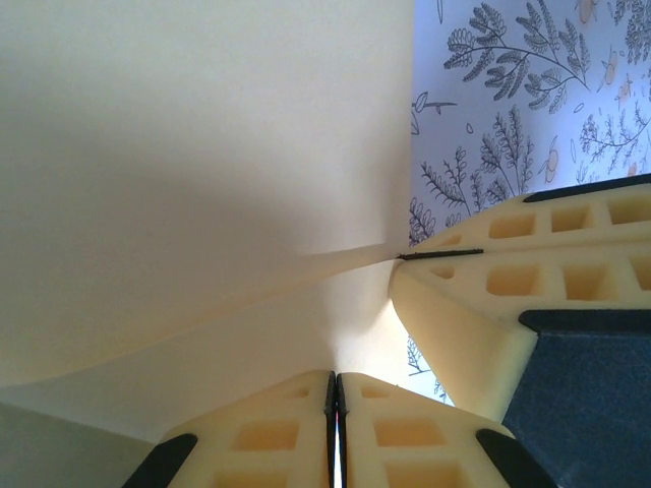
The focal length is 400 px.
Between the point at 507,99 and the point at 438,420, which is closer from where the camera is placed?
the point at 438,420

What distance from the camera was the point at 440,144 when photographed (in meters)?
0.11

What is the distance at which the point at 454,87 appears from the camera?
11.2 centimetres

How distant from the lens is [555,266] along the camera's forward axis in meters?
0.08

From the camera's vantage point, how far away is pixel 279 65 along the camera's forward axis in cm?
7.4

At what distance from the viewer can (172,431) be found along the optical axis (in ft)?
0.21

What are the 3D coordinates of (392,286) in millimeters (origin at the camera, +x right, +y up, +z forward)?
(17, -11, 106)

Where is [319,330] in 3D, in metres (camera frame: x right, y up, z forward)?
(-0.002, -0.020, 0.094)

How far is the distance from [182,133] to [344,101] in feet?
0.12

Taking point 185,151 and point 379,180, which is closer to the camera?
point 185,151

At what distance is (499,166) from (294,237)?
8.9 cm

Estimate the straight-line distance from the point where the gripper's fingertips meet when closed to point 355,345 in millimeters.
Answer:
14

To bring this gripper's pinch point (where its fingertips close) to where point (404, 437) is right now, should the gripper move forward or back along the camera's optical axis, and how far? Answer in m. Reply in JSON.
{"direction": "back", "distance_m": 0.023}

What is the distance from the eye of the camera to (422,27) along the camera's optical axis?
0.322ft

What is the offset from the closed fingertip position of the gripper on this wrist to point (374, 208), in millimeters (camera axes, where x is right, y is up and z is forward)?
(10, 43, 6)

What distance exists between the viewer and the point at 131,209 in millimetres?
62

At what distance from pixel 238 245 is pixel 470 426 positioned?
0.05 m

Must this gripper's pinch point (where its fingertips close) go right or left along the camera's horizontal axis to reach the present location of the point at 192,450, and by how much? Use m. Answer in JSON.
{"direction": "left", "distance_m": 0.022}

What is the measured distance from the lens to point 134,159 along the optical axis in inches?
2.41

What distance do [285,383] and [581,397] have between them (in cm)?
5.5

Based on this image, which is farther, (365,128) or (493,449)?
(365,128)

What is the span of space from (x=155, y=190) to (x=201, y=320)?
0.03m

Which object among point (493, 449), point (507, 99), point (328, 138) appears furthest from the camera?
point (507, 99)

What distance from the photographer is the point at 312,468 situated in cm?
5.5

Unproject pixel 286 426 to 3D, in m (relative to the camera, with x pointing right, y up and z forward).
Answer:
(-0.008, -0.032, 0.070)

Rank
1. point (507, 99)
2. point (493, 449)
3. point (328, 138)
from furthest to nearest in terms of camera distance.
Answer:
point (507, 99) → point (328, 138) → point (493, 449)

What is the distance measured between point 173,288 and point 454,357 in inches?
2.29
